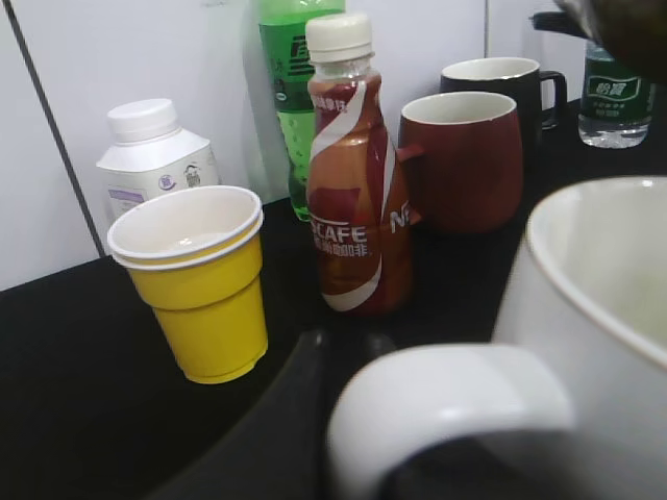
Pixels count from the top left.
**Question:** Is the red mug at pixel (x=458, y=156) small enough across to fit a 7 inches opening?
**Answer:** Yes.

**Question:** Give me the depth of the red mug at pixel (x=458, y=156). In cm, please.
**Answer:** Maybe 33.1 centimetres.

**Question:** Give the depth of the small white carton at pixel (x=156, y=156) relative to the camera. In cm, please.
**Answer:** 29.2 centimetres.

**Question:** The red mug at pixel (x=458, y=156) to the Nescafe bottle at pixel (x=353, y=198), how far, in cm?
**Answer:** About 10.8 centimetres.

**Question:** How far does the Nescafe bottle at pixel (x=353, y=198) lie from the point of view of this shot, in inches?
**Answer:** I'd estimate 10.1 inches.

